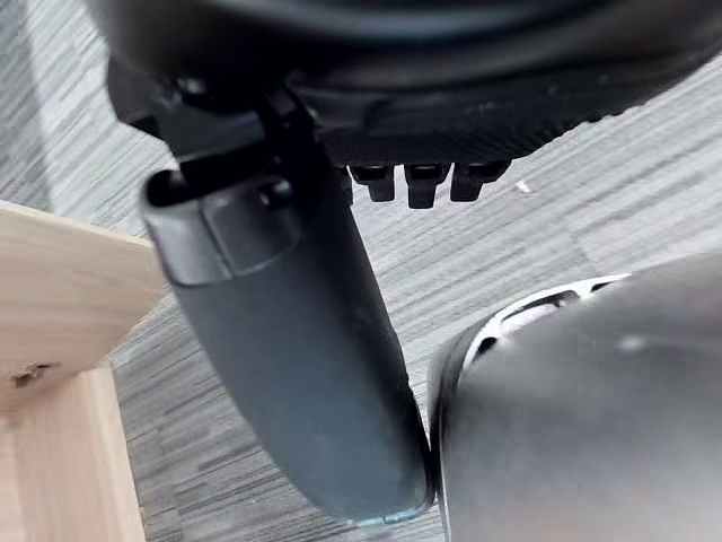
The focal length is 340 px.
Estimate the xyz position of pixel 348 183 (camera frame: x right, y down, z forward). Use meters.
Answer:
(-0.006, -0.026, 0.096)

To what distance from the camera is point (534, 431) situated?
0.067 metres

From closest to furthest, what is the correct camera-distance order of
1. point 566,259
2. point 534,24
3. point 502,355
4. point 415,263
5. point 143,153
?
point 534,24 < point 502,355 < point 566,259 < point 415,263 < point 143,153

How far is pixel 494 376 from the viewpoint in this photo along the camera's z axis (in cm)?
8.6

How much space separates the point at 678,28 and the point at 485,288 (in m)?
0.535

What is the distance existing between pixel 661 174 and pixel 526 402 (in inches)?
23.27

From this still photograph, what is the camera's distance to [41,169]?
106.3 centimetres

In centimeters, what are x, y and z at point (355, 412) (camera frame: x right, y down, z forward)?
(-0.3, 2.5, 6.1)

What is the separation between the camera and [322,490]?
7.0 centimetres

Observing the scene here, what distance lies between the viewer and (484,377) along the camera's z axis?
88mm

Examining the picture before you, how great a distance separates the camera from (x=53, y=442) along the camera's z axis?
759 millimetres

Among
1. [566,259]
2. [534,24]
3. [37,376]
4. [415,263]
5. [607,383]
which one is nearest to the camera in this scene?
[534,24]

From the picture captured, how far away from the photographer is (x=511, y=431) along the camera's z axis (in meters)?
0.070

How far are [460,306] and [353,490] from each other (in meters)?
0.515

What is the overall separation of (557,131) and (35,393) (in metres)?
1.106

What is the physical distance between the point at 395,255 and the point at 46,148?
1234mm

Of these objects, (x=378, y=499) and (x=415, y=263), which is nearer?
(x=378, y=499)

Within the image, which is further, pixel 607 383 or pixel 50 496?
pixel 50 496

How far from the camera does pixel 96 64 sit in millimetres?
1069

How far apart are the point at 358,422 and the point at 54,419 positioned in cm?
105.5

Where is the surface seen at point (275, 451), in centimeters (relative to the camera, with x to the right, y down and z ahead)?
(-1.8, 3.3, 6.4)

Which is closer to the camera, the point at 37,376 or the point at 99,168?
the point at 37,376

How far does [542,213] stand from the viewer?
534 millimetres
